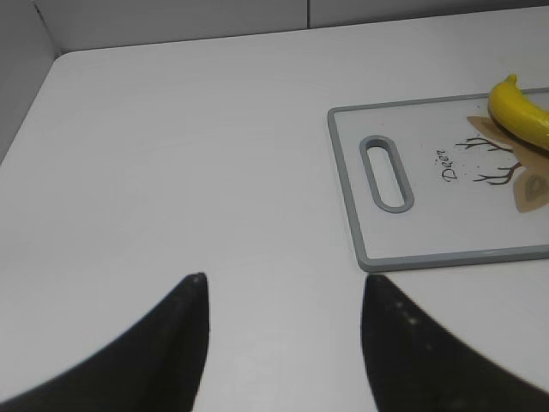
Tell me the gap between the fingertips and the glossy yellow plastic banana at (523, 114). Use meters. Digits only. 0.428
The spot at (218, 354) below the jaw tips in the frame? Yes
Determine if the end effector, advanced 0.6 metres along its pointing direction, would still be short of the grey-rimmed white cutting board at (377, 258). No
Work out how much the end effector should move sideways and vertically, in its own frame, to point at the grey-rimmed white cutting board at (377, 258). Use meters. right: 0.087, down: 0.115
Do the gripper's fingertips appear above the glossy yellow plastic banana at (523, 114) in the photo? No
